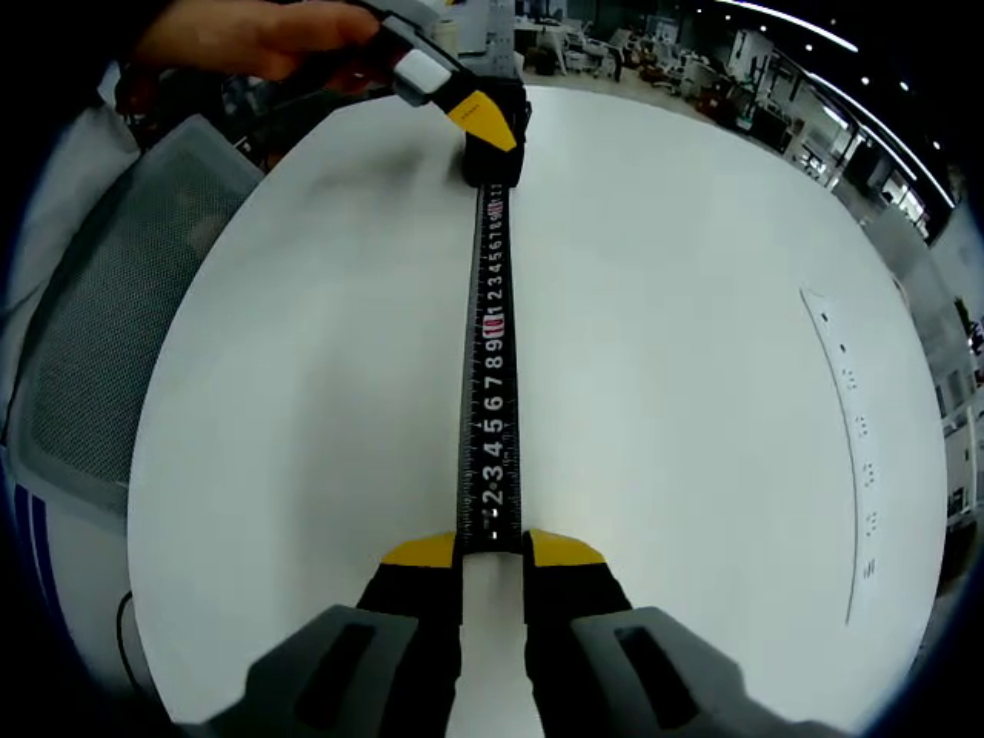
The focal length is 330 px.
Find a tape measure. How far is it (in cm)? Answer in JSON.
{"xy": [489, 508], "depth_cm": 11.4}
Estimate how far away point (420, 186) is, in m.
0.227
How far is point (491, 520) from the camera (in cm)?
11.2
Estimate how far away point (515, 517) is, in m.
0.112
